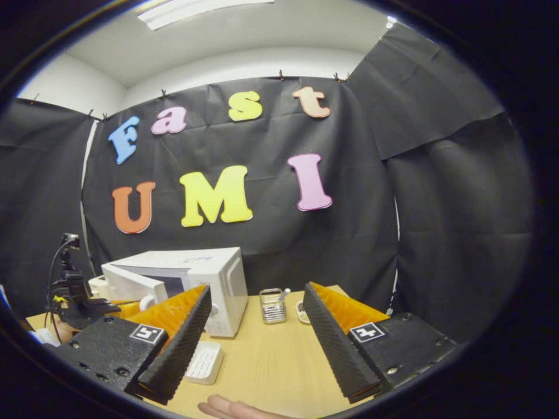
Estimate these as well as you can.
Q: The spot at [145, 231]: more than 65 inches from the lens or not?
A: no
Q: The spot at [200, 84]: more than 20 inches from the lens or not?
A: yes
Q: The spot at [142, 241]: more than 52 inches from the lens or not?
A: no
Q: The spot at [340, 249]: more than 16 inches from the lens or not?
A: yes
